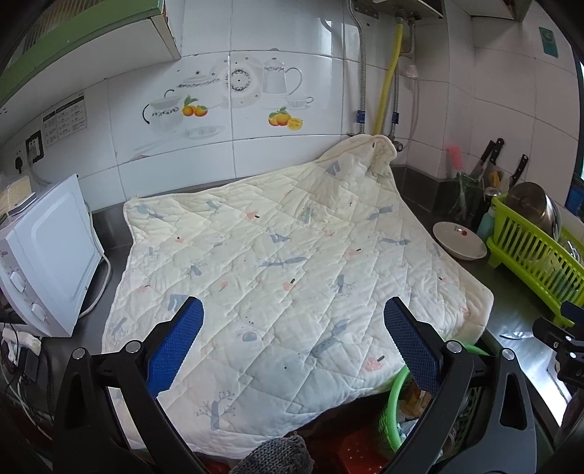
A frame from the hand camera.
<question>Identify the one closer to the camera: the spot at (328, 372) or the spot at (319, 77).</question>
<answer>the spot at (328, 372)</answer>
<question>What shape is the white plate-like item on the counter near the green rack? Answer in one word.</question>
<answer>Round</answer>
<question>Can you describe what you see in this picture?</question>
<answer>Your black gripper fingers are in front of a kitchen counter covered by a large cream quilted cloth, with a white appliance on the left, a green dish rack on the right and white tiled walls behind.</answer>
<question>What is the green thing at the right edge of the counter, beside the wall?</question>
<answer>It is a green plastic rack holding metal dishes.</answer>
